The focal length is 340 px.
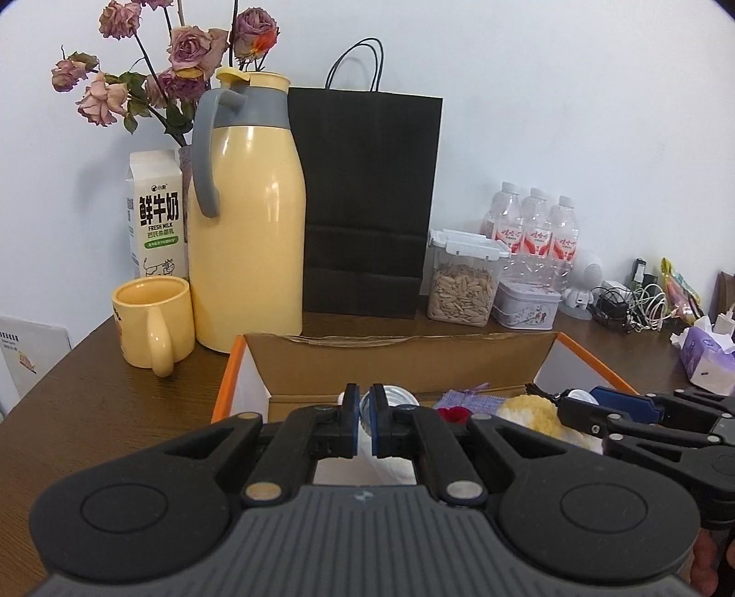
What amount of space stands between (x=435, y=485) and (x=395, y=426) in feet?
0.13

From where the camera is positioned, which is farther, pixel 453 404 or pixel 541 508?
pixel 453 404

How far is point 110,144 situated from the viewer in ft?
1.57

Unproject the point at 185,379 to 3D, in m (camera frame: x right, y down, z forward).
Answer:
(-0.185, 0.074, 0.314)

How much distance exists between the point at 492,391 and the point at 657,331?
0.56 metres

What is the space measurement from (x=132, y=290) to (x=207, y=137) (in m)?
0.21

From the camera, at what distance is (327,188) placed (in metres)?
0.46

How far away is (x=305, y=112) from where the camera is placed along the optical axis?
16.44 inches

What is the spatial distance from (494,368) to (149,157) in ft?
1.67

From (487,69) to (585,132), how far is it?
23.9 centimetres

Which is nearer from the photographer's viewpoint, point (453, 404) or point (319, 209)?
point (453, 404)

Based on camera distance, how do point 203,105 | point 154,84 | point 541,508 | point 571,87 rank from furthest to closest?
point 571,87 > point 154,84 > point 203,105 > point 541,508

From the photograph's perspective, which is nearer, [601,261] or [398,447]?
[398,447]

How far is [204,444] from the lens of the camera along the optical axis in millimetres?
78

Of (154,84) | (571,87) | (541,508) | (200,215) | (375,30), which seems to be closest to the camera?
(541,508)

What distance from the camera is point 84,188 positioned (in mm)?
504

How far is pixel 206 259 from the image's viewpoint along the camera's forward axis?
32.9 cm

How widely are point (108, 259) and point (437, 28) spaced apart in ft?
2.55

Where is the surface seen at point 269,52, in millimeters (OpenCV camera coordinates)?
(-162, -434, 448)

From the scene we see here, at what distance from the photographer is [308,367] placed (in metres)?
0.29

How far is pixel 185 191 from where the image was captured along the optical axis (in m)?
0.41

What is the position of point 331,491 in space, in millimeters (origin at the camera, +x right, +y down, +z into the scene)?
(-6, 35, 59)

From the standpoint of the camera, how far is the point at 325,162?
0.44 meters
